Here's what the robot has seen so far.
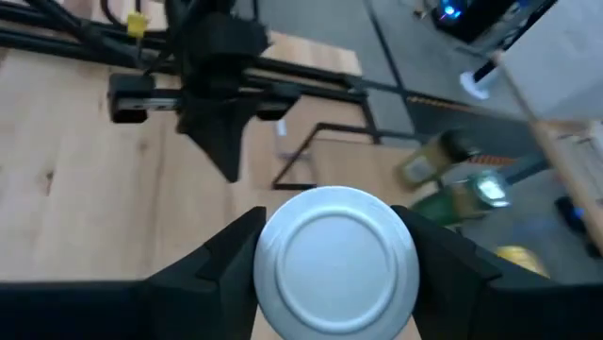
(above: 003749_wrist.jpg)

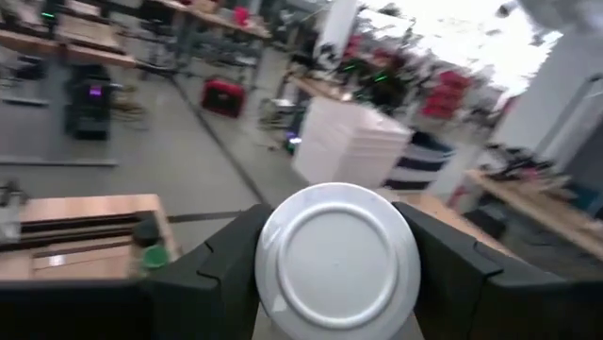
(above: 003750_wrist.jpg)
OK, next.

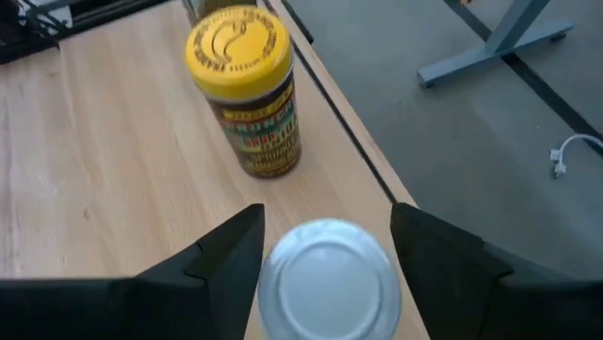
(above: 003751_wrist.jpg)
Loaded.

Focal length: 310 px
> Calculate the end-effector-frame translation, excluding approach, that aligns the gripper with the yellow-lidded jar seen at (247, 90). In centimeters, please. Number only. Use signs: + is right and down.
-3.3, -4.1
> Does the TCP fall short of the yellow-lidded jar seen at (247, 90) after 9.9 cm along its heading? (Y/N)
N
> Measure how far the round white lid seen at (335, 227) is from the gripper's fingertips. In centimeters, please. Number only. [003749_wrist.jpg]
2.8
